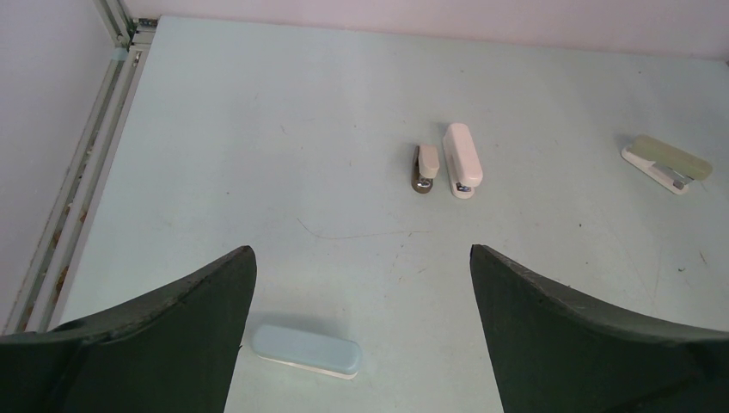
(1) Depth of the spot at x=489, y=56 minus depth of the spot at x=133, y=354?
Solution: My estimate is 23.0 inches.
(2) Depth of the spot at x=161, y=144 minus depth of the spot at x=611, y=311?
Solution: My estimate is 15.5 inches.
(3) Depth of the spot at x=591, y=51 minus depth of the spot at x=407, y=274?
Solution: My estimate is 10.8 inches.
(4) What distance separates the spot at x=433, y=261 from the camera?
Solution: Its depth is about 17.6 inches.
(5) I'd like to know the distance between the spot at x=591, y=51 and the spot at x=611, y=311.
Solution: Somewhere around 31.7 inches.
(6) What distance is there between the spot at x=407, y=274 and the spot at x=433, y=261?
Solution: It comes to 1.5 inches.
